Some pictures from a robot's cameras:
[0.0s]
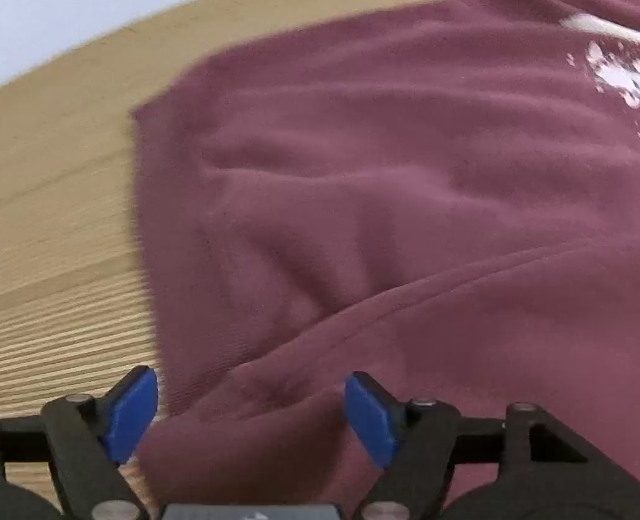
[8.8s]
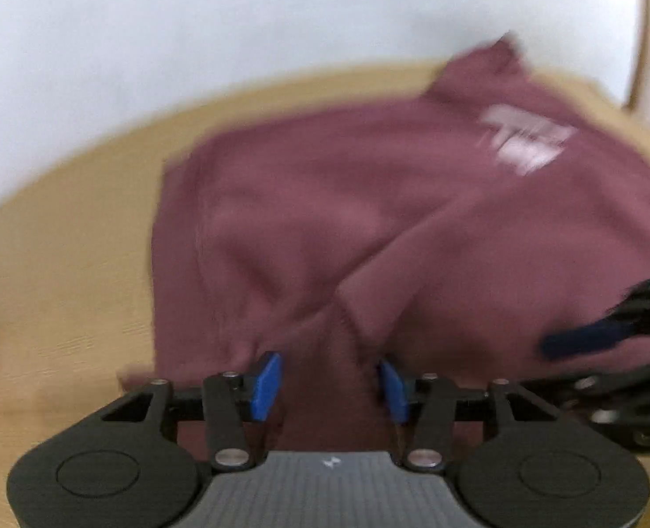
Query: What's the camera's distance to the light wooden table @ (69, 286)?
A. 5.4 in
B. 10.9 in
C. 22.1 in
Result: B. 10.9 in
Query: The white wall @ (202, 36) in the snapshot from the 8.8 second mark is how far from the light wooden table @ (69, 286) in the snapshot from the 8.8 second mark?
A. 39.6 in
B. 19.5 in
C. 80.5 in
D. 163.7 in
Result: B. 19.5 in
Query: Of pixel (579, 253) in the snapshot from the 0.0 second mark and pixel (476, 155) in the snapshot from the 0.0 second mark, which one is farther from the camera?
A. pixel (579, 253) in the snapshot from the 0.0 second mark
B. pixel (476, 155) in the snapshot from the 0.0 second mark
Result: B. pixel (476, 155) in the snapshot from the 0.0 second mark
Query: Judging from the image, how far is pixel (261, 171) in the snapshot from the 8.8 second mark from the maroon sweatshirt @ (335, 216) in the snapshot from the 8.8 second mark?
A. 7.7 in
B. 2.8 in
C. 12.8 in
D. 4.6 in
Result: D. 4.6 in
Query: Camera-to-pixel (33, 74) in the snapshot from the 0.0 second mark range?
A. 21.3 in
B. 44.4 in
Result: A. 21.3 in
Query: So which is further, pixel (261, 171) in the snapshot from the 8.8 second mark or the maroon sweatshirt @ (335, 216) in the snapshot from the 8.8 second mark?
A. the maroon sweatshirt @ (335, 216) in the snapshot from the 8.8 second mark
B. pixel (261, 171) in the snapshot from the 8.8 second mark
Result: B. pixel (261, 171) in the snapshot from the 8.8 second mark
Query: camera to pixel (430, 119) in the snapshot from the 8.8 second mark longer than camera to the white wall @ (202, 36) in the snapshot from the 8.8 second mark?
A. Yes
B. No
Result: B. No
